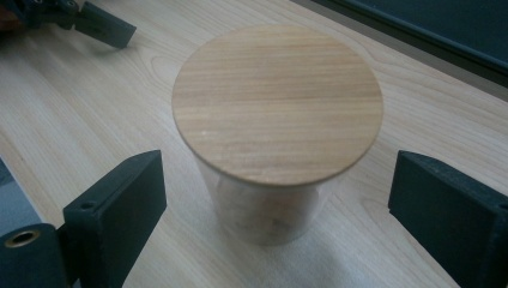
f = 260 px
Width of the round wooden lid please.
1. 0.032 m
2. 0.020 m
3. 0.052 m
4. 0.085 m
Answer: 3. 0.052 m
